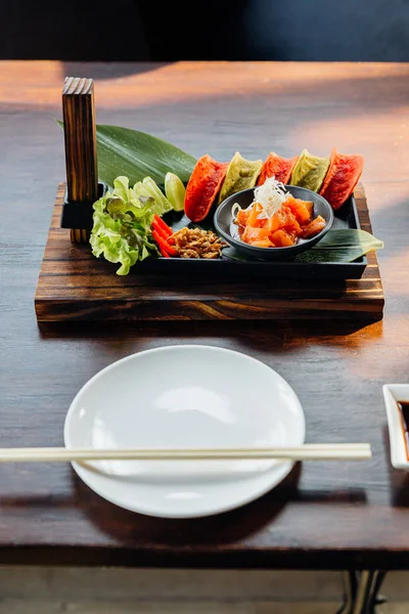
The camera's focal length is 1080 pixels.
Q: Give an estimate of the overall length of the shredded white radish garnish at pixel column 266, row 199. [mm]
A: about 46 millimeters
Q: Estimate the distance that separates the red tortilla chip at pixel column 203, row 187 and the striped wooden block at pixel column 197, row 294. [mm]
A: about 118 millimeters
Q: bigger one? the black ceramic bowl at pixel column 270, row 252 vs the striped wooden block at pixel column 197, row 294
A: the striped wooden block
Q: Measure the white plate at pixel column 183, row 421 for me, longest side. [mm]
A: about 162 millimeters
